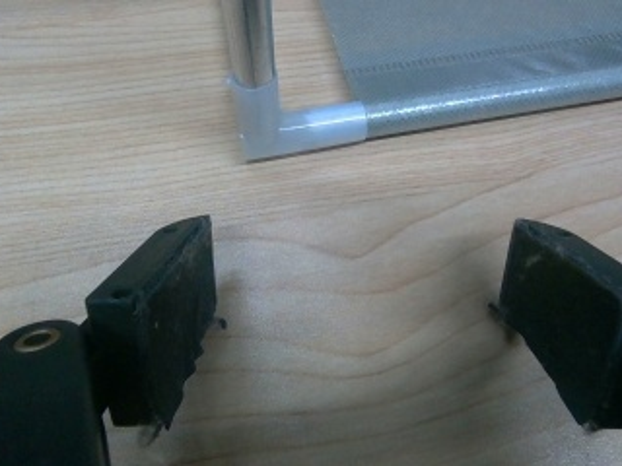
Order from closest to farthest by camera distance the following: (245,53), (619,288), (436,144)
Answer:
1. (619,288)
2. (245,53)
3. (436,144)

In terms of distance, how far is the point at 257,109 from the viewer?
0.353 feet

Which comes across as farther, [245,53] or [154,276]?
[245,53]

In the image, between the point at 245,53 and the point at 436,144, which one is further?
the point at 436,144

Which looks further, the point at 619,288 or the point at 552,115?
the point at 552,115

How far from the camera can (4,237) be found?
114 mm

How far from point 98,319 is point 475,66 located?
133 millimetres

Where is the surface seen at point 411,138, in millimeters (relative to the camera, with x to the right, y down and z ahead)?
(31, -29, 128)

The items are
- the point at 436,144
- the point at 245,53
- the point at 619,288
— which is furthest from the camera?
the point at 436,144

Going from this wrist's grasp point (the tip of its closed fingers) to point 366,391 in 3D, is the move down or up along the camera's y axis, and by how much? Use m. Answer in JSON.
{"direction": "down", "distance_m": 0.028}

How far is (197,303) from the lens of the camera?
8.1 cm

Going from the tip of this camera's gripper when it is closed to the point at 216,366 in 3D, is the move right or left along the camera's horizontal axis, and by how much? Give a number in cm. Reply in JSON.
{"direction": "left", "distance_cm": 3.4}

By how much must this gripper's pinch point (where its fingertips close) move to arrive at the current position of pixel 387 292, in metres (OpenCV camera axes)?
(0.007, 0.007, -0.008)

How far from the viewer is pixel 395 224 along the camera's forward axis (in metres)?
0.114

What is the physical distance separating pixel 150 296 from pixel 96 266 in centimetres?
5.7

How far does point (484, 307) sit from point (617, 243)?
0.043 meters

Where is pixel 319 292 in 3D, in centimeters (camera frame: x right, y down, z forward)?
(0.2, 1.5, 10.6)

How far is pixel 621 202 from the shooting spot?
0.116 metres

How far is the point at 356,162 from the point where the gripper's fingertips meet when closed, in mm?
31

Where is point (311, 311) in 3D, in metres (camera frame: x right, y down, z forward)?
(0.000, 0.019, 0.103)

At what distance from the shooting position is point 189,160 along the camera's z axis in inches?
4.94

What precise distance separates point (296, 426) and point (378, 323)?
30 mm

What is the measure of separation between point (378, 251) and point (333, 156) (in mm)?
33

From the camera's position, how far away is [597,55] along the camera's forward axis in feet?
0.451

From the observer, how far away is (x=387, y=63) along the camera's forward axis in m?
0.141

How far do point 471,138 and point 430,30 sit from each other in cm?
4.9

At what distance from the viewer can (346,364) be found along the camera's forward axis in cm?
9.7
